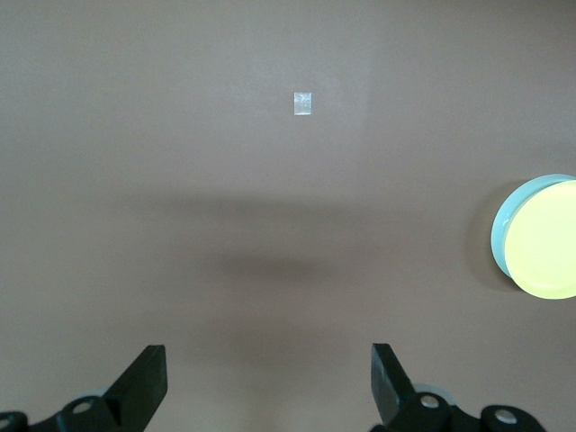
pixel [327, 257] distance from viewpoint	21.3 in
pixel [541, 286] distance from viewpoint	20.9 in
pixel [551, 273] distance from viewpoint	20.8 in
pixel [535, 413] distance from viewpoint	24.5 in
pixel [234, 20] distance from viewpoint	18.0 in
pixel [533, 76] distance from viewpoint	19.1 in
